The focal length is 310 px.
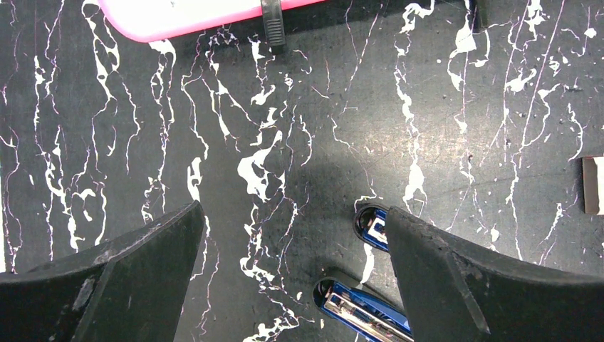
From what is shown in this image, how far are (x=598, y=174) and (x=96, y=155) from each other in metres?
0.389

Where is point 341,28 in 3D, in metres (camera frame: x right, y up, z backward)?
(0.035, 0.113, -0.238)

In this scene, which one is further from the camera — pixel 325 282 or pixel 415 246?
pixel 325 282

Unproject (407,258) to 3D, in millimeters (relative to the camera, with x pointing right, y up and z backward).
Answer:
(43, -33, -119)

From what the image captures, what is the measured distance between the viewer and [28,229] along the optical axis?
0.292 m

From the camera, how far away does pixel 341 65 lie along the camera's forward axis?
239 mm

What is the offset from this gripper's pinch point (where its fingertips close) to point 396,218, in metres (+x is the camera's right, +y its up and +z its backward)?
(0.045, -0.001, 0.017)

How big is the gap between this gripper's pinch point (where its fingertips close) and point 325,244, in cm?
10.5

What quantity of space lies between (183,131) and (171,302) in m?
0.177

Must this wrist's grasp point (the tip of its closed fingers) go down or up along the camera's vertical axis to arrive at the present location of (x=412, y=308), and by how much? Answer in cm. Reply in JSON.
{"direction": "down", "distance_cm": 3.2}

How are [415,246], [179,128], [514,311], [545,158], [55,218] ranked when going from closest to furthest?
[514,311], [415,246], [545,158], [179,128], [55,218]

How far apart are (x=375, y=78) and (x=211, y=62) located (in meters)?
0.134

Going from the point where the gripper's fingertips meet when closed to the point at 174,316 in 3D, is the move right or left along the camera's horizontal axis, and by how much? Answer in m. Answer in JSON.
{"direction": "left", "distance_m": 0.045}

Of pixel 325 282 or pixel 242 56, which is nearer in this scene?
pixel 325 282

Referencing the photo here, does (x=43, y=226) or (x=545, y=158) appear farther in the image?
(x=43, y=226)

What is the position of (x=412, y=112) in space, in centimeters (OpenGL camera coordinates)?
(8.7, 4.6, -23.0)

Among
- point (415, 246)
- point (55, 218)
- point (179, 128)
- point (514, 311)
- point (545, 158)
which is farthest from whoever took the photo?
point (55, 218)

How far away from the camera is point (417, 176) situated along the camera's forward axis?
0.758 ft

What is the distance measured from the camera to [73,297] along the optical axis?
0.065 m

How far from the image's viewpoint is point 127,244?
0.093 m

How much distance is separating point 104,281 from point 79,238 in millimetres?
261

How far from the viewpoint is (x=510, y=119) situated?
219 millimetres

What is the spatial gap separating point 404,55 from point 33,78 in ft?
1.097

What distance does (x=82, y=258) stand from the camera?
82 millimetres

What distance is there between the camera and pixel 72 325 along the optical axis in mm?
65

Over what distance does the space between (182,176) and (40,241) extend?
16.2 cm

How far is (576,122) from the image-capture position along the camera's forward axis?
21.2cm
